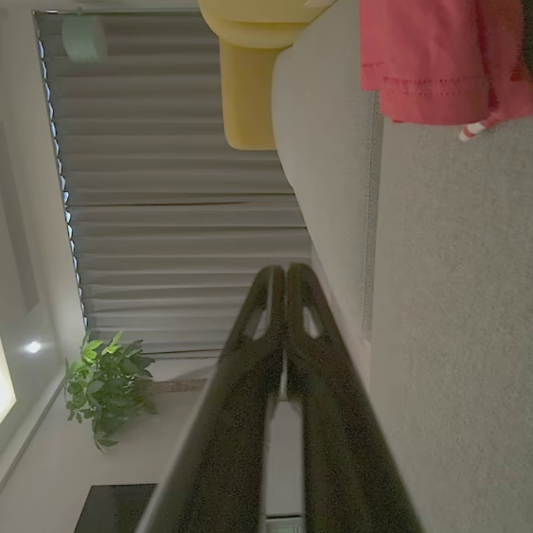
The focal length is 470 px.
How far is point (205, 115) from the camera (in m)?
3.798
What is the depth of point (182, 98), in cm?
374.4
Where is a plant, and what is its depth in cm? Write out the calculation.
Position in the image: (110, 397)
Edges: (82, 351), (133, 417)
Span in the image = sqrt((133 - 82)^2 + (417 - 351)^2) = 83 px
Real span: about 64.9 cm
Depth = focal length * real span / span in the image = 470 * 64.9 / 83 = 367.5 cm
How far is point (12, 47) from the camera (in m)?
3.514
